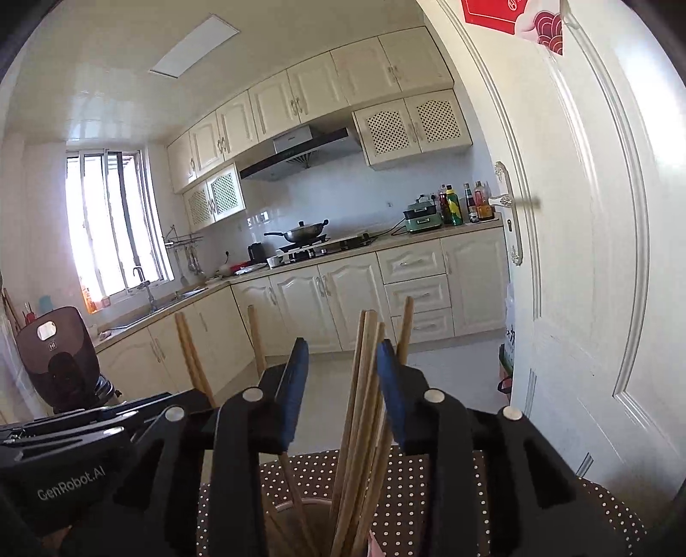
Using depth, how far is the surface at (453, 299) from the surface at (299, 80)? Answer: 185.0 centimetres
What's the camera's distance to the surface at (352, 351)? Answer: 183.1 centimetres
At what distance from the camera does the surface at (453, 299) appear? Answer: 152.0 centimetres
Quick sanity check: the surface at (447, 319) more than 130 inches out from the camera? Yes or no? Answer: no
